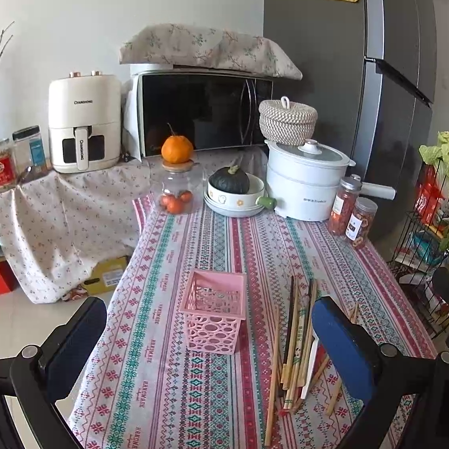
Taking depth into account, the white electric pot located at 303,175 and the dark squash located at 230,179 are 182 millimeters apart.
The image puts the dark squash at a depth of 606 millimeters.
The camera sees the white electric pot at a depth of 553 millimeters.
The range from the camera to the pink basket is 359 millimeters.
